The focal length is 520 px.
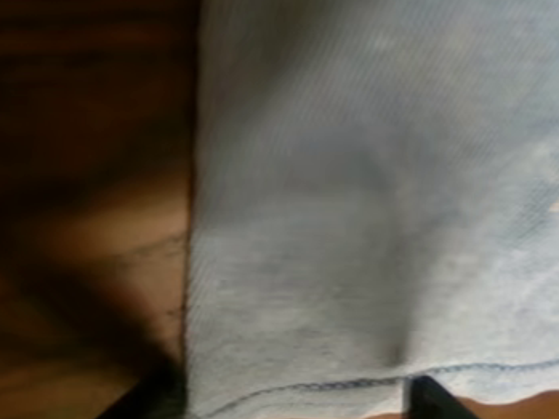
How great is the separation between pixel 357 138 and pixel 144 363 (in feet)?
0.19

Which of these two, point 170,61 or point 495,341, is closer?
point 170,61

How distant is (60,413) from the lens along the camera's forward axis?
101 millimetres

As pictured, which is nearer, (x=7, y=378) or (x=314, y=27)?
(x=314, y=27)

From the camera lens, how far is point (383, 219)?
3.17 inches

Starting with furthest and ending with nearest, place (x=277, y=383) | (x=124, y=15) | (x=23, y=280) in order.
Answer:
1. (x=277, y=383)
2. (x=23, y=280)
3. (x=124, y=15)

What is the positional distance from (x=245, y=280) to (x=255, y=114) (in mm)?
32

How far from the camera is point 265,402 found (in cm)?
11.1

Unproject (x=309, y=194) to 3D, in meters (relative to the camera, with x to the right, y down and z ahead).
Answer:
(0.004, -0.002, 0.074)

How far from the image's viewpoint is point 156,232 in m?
0.07

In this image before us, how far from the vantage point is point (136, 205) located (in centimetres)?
7.1

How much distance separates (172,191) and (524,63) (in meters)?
0.05

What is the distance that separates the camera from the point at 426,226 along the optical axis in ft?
0.27

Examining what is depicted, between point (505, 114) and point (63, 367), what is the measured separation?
8.3 centimetres

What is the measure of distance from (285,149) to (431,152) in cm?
2.1

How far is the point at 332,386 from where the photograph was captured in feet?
0.37

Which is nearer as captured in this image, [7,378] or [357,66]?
[357,66]

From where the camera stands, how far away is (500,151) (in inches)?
2.94

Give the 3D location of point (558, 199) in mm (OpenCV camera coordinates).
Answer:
(46, -2, 84)

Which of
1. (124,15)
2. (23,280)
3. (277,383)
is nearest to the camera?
(124,15)

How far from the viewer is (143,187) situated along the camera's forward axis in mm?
69

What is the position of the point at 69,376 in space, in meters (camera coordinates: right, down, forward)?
(-0.037, 0.030, 0.094)

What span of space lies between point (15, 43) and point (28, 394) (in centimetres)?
6.7
